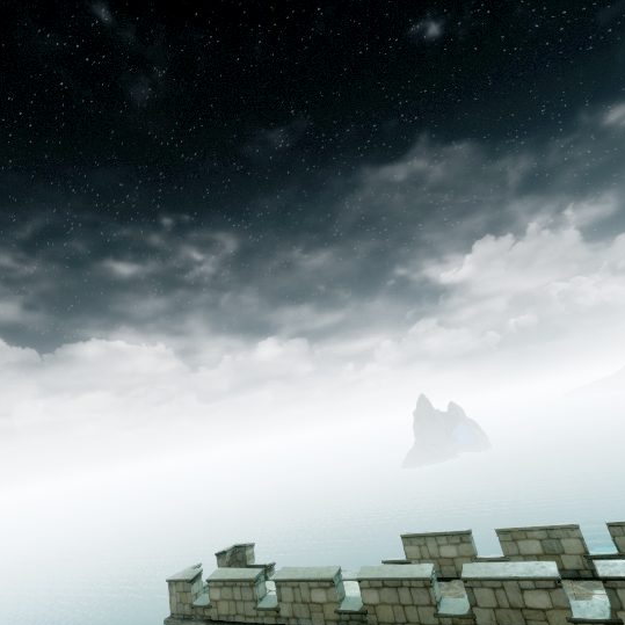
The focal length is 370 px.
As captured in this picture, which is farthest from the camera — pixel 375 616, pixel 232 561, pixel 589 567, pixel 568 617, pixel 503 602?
pixel 232 561

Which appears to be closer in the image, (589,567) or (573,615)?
(573,615)

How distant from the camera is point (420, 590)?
10584 millimetres

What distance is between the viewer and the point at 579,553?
39.0 feet

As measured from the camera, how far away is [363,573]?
11508 mm

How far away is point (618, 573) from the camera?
29.2ft

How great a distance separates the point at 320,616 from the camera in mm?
11715

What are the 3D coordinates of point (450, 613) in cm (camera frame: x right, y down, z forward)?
(348, 774, 1017)

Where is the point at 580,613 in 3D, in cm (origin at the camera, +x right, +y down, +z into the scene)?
(603, 683, 913)

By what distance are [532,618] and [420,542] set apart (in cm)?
479

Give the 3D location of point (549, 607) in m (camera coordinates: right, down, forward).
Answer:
(5.45, 6.84, 9.31)

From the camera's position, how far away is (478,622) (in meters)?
9.90

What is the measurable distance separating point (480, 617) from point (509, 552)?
11.4 ft

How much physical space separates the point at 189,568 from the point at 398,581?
29.0 feet

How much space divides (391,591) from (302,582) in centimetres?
292

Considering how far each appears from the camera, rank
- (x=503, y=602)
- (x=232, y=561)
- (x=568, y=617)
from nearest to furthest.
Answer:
(x=568, y=617) < (x=503, y=602) < (x=232, y=561)

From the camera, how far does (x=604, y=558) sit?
456 inches

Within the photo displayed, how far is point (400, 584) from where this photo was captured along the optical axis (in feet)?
35.5

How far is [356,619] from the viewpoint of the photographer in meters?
11.2

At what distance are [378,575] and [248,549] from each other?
8.42 meters

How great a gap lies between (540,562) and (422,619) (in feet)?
11.2

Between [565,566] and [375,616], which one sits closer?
[375,616]

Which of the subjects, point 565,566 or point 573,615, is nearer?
point 573,615
